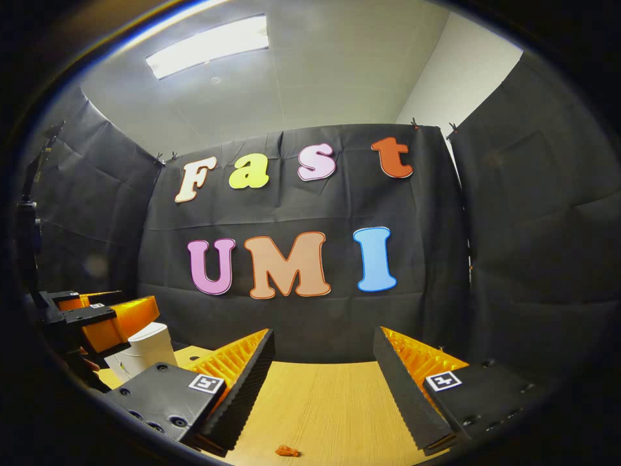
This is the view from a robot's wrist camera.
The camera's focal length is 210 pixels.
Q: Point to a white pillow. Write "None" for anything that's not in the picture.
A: None
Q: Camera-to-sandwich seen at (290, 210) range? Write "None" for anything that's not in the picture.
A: None
Q: Which is nearer in depth, the table seen at (323, 408) or the spot at (272, 396)? Write "None" for anything that's not in the picture.
A: The table seen at (323, 408).
